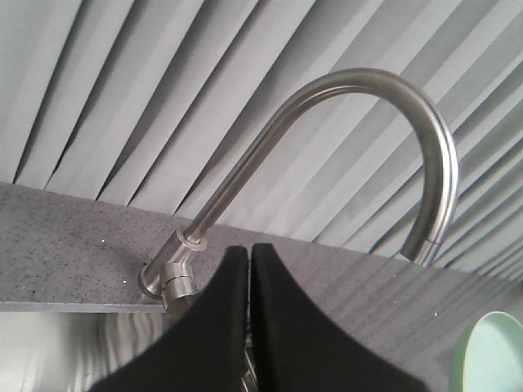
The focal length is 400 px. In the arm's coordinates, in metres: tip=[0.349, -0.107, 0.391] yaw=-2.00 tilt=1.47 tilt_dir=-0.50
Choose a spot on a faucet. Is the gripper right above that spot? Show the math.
Faucet: pixel (335, 84)
Where the gripper would land: (253, 280)
Offset right in the image ≈ 0.073 m
Offset up in the image ≈ 0.278 m
Image right, in the arm's axes = (cos(yaw), sin(yaw)) = (cos(-2.00), sin(-2.00)) = (-0.416, -0.909)
Image up, in the arm's axes = (-sin(yaw), cos(yaw)) = (0.909, -0.416)
Move = offset right · image right + offset up · image up = 0.073 · (-0.416, -0.909) + 0.278 · (0.909, -0.416) = (0.222, -0.182) m
Goal = tip + move = (0.349, -0.107) + (0.222, -0.182) = (0.571, -0.289) m
Distance to move = √(0.222² + (-0.182)²) = 0.287 m
Lined up (within 0.02 m)? 0.287 ≥ 0.02, so no
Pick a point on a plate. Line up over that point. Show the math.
Plate: pixel (494, 355)
Where the gripper would land: (253, 280)
Offset right in the image ≈ 0.394 m
Offset up in the image ≈ 0.201 m, after correcting for the viewing angle (in raw pixels, the point is below the landing spot)
Image right, in the arm's axes = (cos(yaw), sin(yaw)) = (cos(-2.00), sin(-2.00)) = (-0.416, -0.909)
Image up, in the arm's axes = (-sin(yaw), cos(yaw)) = (0.909, -0.416)
Move = offset right · image right + offset up · image up = 0.394 · (-0.416, -0.909) + 0.201 · (0.909, -0.416) = (0.019, -0.442) m
Goal = tip + move = (0.349, -0.107) + (0.019, -0.442) = (0.368, -0.549) m
Distance to move = √(0.019² + (-0.442)²) = 0.442 m
Lined up to begin with (within 0.02 m)? 0.442 ≥ 0.02, so no
